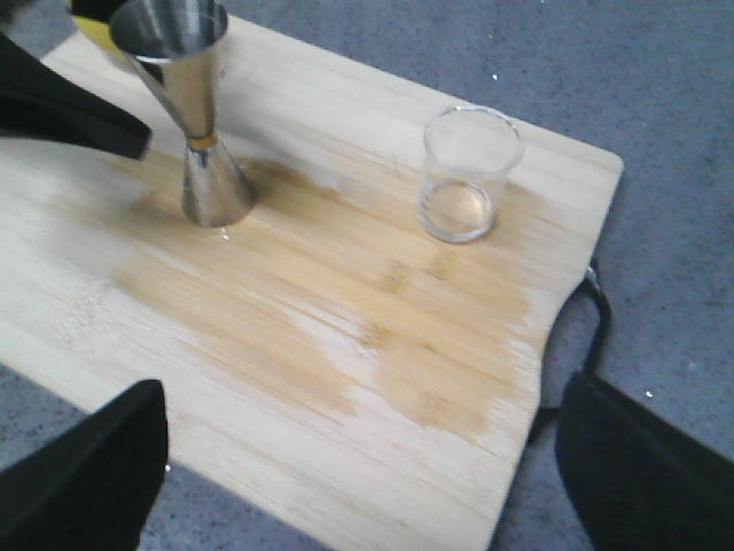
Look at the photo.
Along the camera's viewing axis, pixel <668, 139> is 38.7 cm out.
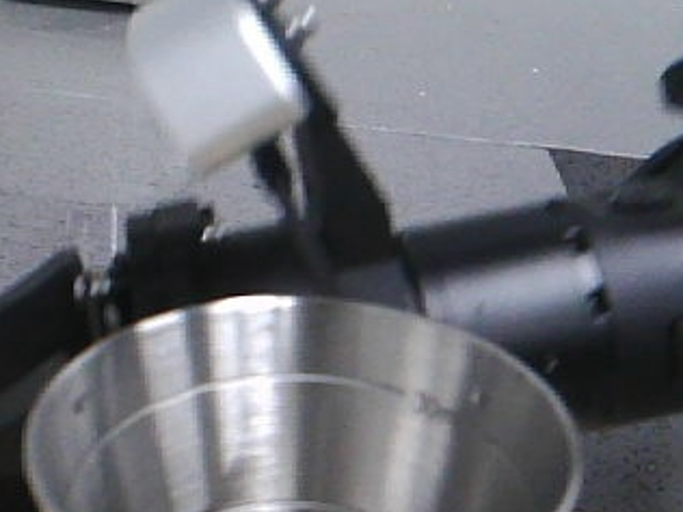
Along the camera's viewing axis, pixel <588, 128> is 74.5 cm out.
